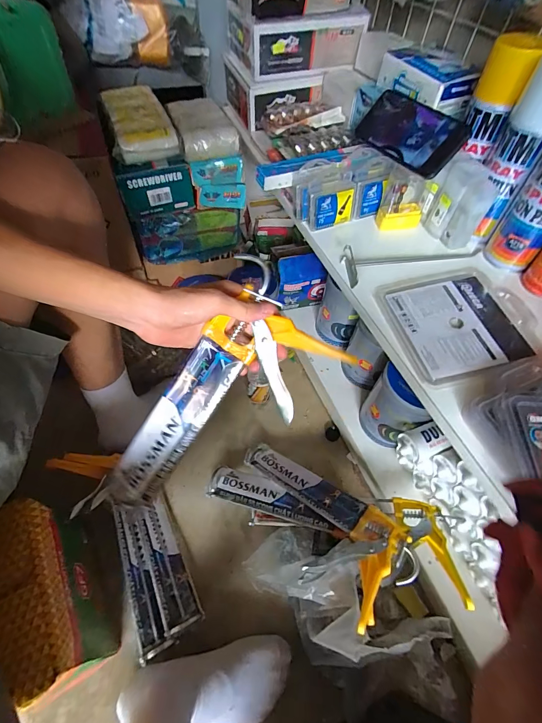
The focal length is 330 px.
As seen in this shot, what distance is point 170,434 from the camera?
1.280ft

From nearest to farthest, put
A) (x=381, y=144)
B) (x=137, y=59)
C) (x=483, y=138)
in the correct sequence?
(x=483, y=138) < (x=381, y=144) < (x=137, y=59)

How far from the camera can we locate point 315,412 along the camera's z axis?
0.73 m

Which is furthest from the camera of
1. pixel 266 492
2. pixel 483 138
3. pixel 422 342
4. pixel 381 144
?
pixel 266 492

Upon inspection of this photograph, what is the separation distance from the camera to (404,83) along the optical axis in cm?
50.1

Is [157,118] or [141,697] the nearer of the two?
[141,697]

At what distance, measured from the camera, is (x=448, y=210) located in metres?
0.47

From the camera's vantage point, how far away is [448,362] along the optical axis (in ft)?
1.25

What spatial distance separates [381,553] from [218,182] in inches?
25.50

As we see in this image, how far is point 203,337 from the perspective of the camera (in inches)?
14.31

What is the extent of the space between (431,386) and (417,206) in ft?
1.02

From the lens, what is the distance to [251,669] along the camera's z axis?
46.0 centimetres

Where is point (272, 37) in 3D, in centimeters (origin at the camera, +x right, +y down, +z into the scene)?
(0.2, -56.7, 57.5)

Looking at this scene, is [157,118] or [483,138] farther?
[157,118]

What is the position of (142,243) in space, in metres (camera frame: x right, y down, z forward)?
(-0.247, -0.227, 0.633)

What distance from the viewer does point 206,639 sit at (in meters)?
0.49

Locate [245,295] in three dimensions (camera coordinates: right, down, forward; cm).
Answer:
(-2.7, -7.0, 34.6)

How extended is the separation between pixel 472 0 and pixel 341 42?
216mm

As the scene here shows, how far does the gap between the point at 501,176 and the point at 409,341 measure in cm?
25.4

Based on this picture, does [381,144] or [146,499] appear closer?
[146,499]

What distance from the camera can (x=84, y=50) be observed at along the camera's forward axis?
0.63 meters

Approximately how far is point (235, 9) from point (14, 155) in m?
0.56

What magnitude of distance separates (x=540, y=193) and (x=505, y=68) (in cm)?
17.4
